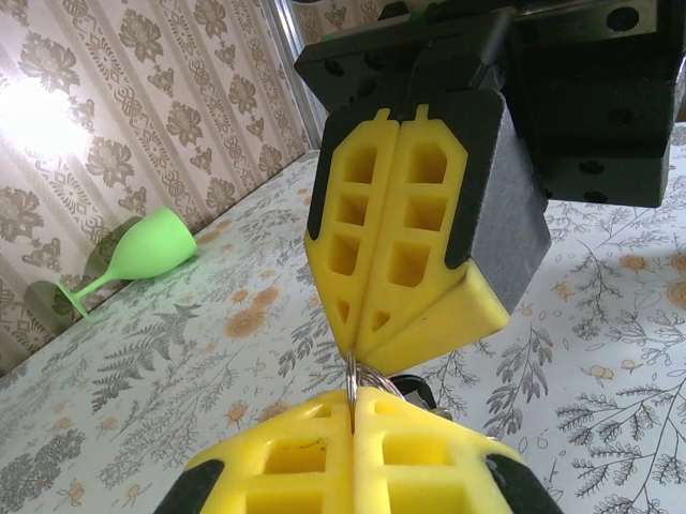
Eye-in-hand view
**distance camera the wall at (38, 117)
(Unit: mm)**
524 mm.

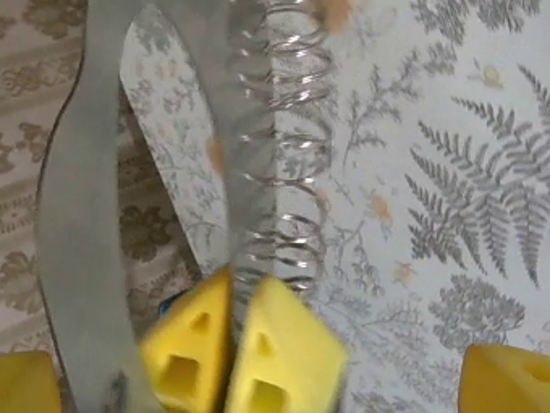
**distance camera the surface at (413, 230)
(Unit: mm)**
382 mm.

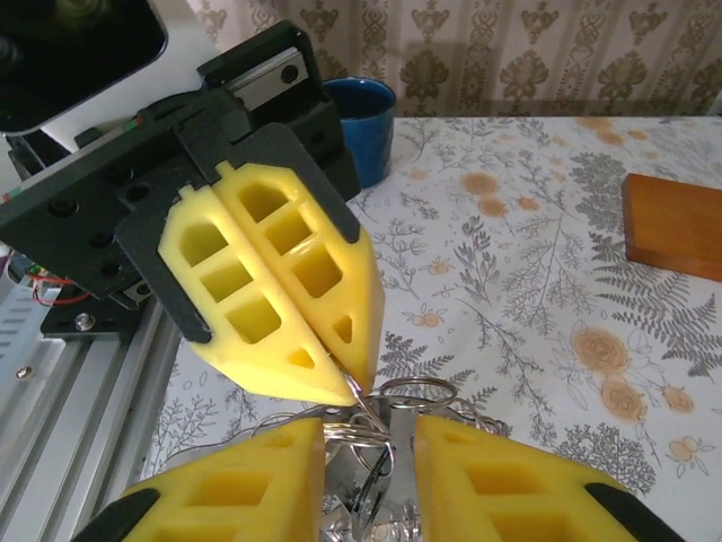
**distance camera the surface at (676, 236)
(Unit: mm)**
397 mm.

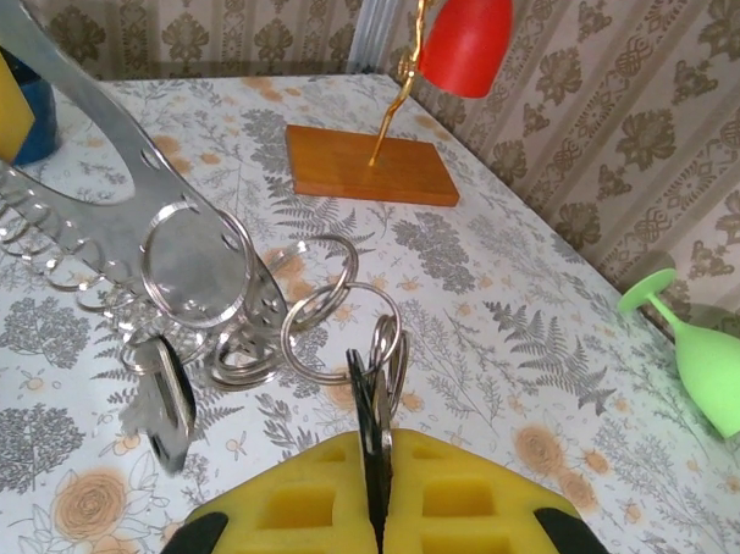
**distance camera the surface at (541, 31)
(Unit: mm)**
616 mm.

